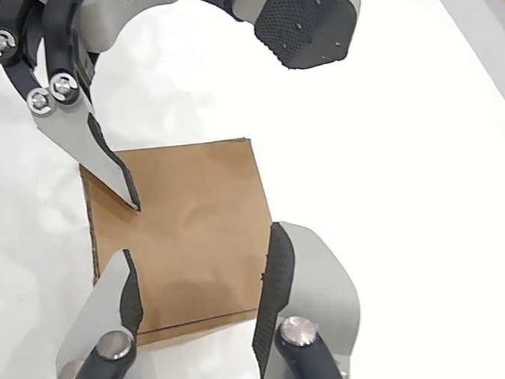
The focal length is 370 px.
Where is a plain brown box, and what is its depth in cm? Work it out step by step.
Location: (198, 236)
Endpoints: (170, 147), (192, 334)
Size in the image = sqrt((192 - 170)**2 + (334 - 147)**2) = 188 px
Actual size ~ 8.7 cm
Distance = focal length * actual size / size in the image = 370 * 8.7 / 188 = 17.1 cm
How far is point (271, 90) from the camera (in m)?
0.304
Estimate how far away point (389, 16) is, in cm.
36.6
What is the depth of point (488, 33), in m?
1.406
